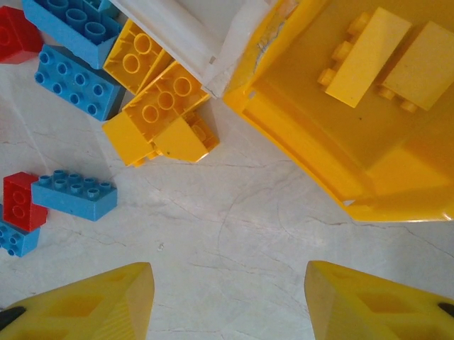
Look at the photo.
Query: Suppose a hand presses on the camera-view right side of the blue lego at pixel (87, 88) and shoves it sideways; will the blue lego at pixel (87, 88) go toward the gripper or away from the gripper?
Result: Away from the gripper.
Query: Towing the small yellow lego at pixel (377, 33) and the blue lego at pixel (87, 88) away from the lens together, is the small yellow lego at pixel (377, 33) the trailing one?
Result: Yes.
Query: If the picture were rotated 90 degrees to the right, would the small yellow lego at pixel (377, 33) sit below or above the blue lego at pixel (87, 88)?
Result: Below.
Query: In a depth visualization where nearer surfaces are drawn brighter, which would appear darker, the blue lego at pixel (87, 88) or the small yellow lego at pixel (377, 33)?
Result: The blue lego.
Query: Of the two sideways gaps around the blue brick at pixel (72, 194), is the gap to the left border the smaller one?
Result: Yes.
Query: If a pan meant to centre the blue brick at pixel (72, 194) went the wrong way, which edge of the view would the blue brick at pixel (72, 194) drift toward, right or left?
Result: Left.
